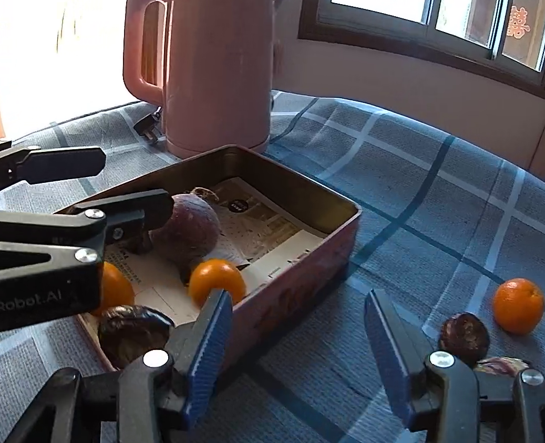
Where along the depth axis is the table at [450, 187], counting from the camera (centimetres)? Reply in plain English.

The z-distance from the camera to the table at [450, 187] is 33.0 cm.

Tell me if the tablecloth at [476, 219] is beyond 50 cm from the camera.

no

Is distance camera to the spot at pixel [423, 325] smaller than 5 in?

no

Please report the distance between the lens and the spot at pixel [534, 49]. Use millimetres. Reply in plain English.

The camera is separated from the spot at pixel [534, 49] by 1327 mm.

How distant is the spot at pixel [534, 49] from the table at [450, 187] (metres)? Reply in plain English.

The direct distance between the table at [450, 187] and the spot at pixel [534, 49] works out to 2.056 m.

